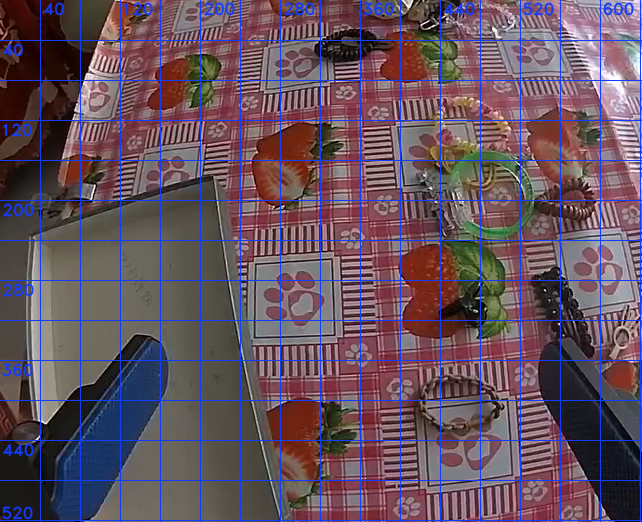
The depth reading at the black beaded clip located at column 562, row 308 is 31.5 cm.
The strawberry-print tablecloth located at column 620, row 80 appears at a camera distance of 37.4 cm.
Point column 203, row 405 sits 33.6 cm from the camera.
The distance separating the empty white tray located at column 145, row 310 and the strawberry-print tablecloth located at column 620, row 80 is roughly 53.5 cm.
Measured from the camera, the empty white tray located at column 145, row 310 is 36.7 cm away.
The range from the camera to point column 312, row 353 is 34.2 cm.
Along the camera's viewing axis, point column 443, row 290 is 34.1 cm out.
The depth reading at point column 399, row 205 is 36.9 cm.
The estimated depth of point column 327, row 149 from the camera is 39.4 cm.
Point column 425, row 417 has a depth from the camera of 30.9 cm.
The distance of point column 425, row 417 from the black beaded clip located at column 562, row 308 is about 13.7 cm.
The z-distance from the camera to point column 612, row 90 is 37.1 cm.
